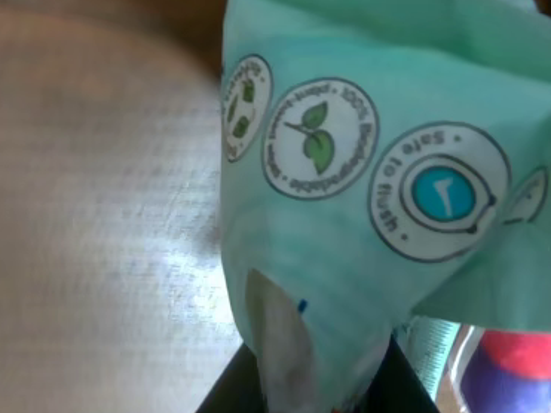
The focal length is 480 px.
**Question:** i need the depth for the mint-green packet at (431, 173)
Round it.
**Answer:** 7 centimetres

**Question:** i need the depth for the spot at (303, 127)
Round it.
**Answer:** 8 centimetres

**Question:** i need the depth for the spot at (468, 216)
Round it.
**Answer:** 7 centimetres

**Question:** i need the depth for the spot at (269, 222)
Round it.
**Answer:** 8 centimetres

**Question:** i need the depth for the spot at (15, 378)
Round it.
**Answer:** 15 centimetres

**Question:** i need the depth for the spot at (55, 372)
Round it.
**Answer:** 15 centimetres

